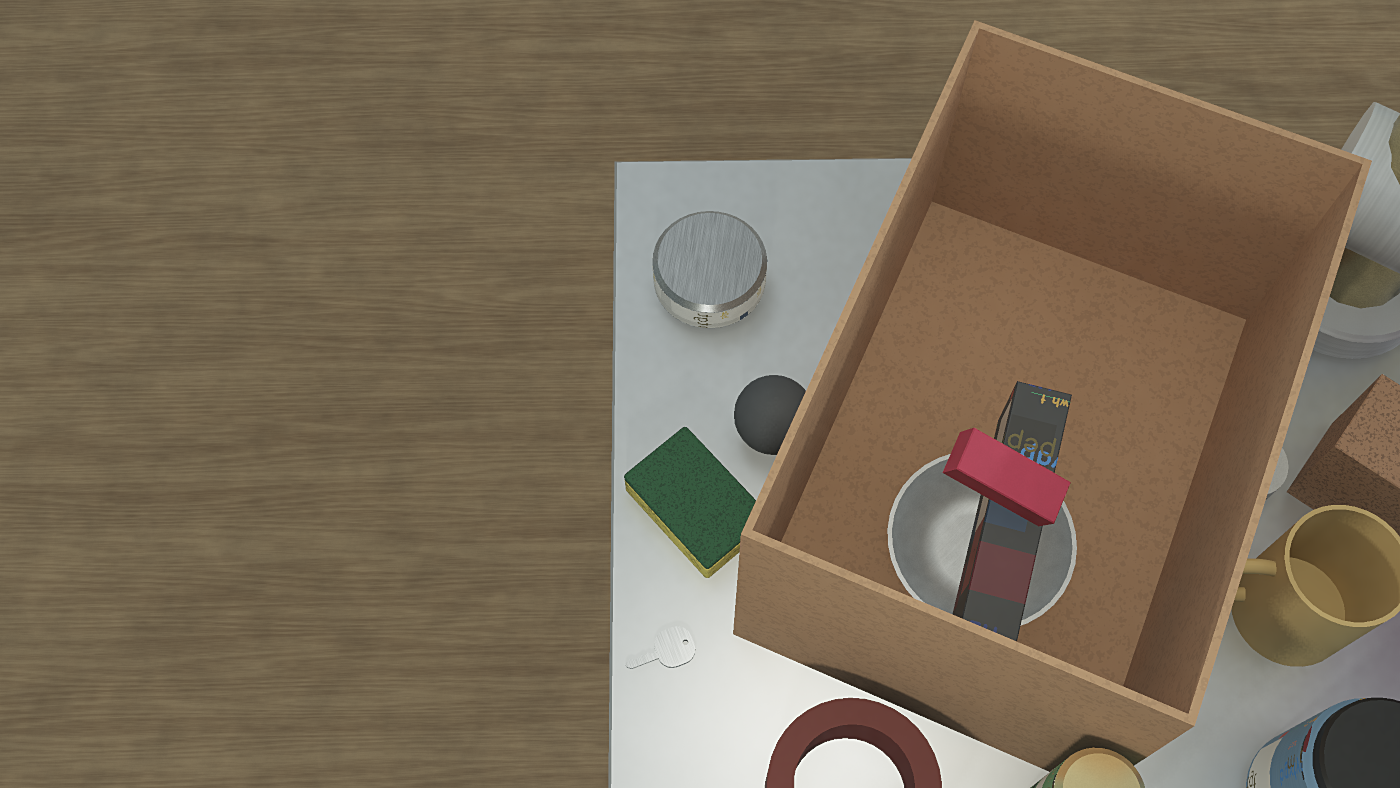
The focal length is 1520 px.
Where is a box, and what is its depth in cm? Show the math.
Pixel: (1006, 477)
Edges: (953, 447), (1060, 507)
Apparent size = sqrt((1060 - 953)^2 + (507 - 447)^2) = 123 px
Physical size ≈ 7.5 cm
Depth = focal length * physical size / apparent size = 1520 * 7.5 / 123 = 92.7 cm
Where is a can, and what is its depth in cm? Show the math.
Pixel: (709, 269)
Edges: (709, 211), (709, 328)
Apparent size = 328 - 211 = 117 px
Physical size ≈ 8.9 cm
Depth = focal length * physical size / apparent size = 1520 * 8.9 / 117 = 115.6 cm
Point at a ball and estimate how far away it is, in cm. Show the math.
Pixel: (767, 411)
Edges: (748, 445), (780, 376)
Apparent size = sqrt((780 - 748)^2 + (445 - 376)^2) = 76 px
Physical size ≈ 5.3 cm
Depth = focal length * physical size / apparent size = 1520 * 5.3 / 76 = 106.0 cm
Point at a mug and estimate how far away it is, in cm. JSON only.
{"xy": [1330, 575], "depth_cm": 105.1}
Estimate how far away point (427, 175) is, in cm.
200.4
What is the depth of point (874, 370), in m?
1.118
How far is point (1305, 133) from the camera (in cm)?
203.0
